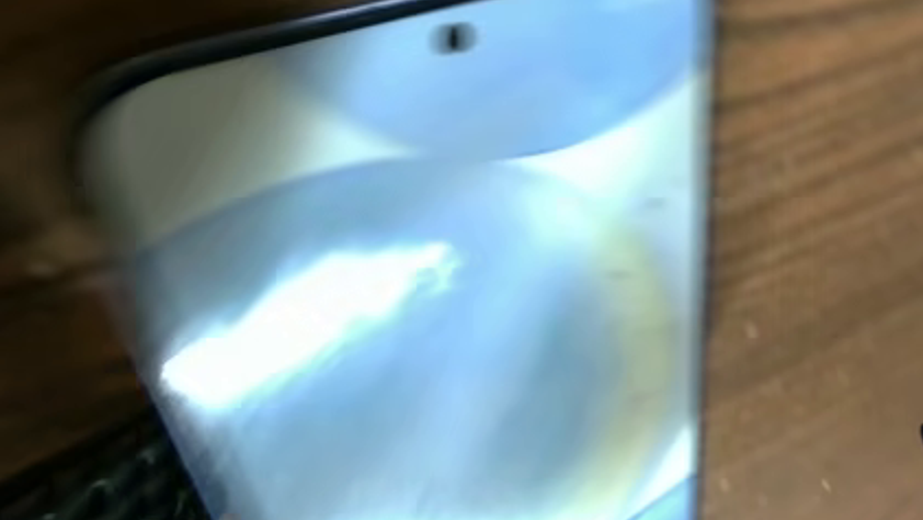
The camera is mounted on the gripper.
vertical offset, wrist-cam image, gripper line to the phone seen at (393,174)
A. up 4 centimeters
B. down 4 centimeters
A.
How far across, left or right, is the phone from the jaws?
Left 2 centimeters
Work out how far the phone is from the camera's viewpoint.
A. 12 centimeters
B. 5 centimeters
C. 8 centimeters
C.
